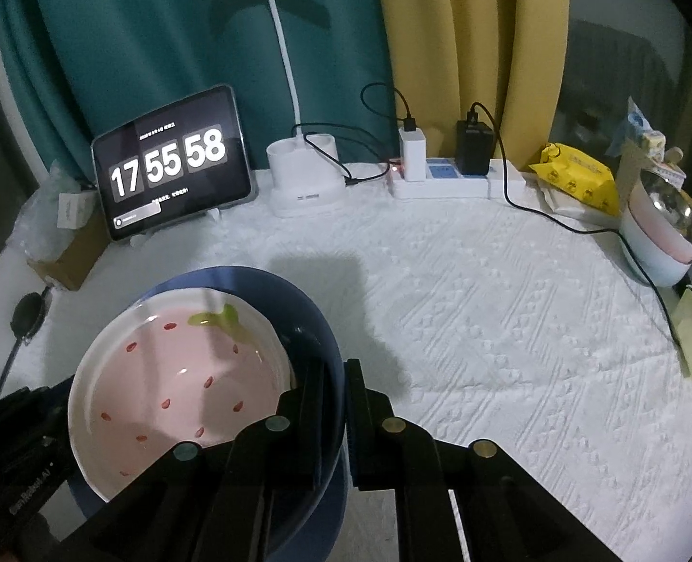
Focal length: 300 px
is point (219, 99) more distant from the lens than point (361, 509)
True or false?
True

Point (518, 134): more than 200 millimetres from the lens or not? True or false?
True

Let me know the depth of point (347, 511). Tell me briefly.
About 144 millimetres from the camera.

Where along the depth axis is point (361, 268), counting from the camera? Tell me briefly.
Estimated at 283 millimetres.

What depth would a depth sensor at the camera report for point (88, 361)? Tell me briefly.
I'd say 107 millimetres.

